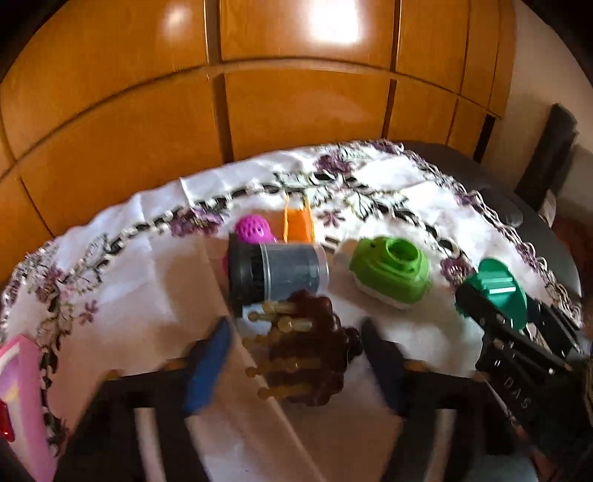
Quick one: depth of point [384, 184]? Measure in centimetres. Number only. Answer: 28.6
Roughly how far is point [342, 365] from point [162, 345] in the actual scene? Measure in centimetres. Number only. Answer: 12.5
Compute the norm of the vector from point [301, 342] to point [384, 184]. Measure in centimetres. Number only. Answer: 26.4
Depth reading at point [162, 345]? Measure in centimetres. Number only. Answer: 13.5
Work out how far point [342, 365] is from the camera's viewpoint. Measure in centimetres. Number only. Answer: 9.1
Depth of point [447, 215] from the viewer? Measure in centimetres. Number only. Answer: 25.0
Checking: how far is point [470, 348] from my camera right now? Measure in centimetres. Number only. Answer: 13.5
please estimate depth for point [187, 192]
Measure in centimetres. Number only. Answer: 26.0
